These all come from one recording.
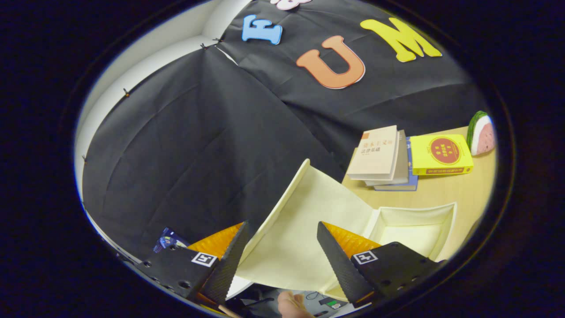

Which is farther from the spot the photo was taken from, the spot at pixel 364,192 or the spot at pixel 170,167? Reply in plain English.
Between the spot at pixel 364,192 and the spot at pixel 170,167, the one lying at greater depth is the spot at pixel 170,167.
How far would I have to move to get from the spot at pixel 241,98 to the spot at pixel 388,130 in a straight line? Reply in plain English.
The spot at pixel 241,98 and the spot at pixel 388,130 sit about 0.905 metres from each other.
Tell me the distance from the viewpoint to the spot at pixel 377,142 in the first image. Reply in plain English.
The depth of the spot at pixel 377,142 in the first image is 0.480 metres.
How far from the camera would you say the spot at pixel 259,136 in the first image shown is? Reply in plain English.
The range from the camera to the spot at pixel 259,136 in the first image shown is 0.902 metres.
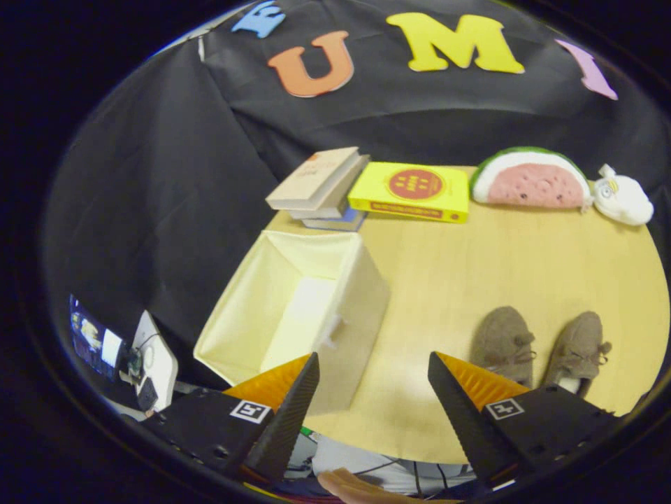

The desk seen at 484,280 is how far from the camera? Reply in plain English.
From the viewpoint of this photo, the desk seen at 484,280 is 0.314 metres away.
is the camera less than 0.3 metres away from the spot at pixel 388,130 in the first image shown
Nope.
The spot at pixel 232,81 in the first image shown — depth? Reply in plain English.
Along the camera's viewing axis, the spot at pixel 232,81 in the first image shown is 0.826 metres out.
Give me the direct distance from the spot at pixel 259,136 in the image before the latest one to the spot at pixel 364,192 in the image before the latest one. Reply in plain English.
The segment joining the spot at pixel 259,136 in the image before the latest one and the spot at pixel 364,192 in the image before the latest one has a length of 0.714 metres.
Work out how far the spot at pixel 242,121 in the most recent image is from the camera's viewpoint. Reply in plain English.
The depth of the spot at pixel 242,121 in the most recent image is 0.835 metres.
